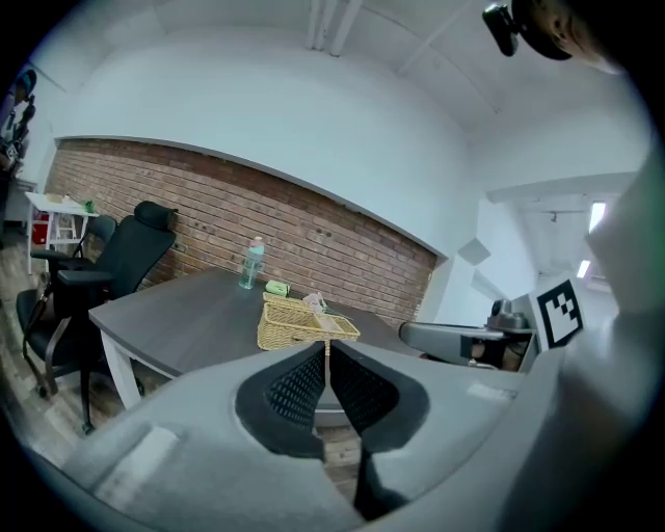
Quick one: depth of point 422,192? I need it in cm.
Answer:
~107.9 cm
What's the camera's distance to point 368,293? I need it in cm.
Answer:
~119.3 cm
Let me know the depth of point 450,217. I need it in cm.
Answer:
~119.0 cm
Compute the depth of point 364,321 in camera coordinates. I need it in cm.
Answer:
~93.3 cm
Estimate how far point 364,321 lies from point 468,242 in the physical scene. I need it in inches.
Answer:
~43.7 in
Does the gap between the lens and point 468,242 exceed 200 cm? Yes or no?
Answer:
No
